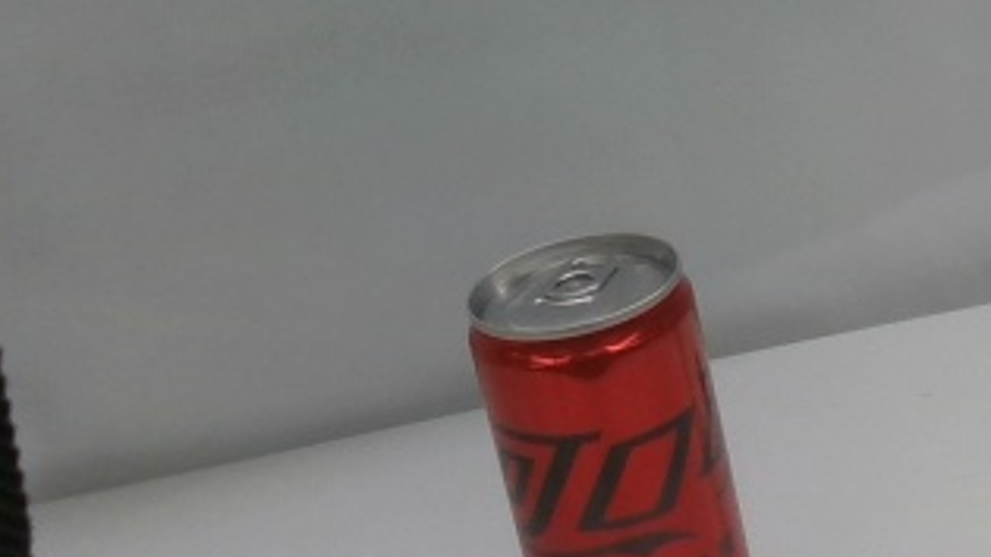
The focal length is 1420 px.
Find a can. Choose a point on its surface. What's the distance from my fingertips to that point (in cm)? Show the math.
Where the fingertips would meet: at (627, 454), depth ~ 11.9 cm
Can: at (583, 316), depth ~ 30.3 cm
Forward = object depth - fingertip depth = 30.3 - 11.9 = 18.4 cm
Right of the fingertips ~ 0.2 cm
Down from the fingertips ~ 2.0 cm
Total distance = sqrt(forward**2 + right**2 + down**2) = sqrt(18.4**2 + 0.2**2 + 2.0**2) = 18.5 cm
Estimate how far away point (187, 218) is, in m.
0.592
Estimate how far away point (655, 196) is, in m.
0.603
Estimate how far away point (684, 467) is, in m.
0.313
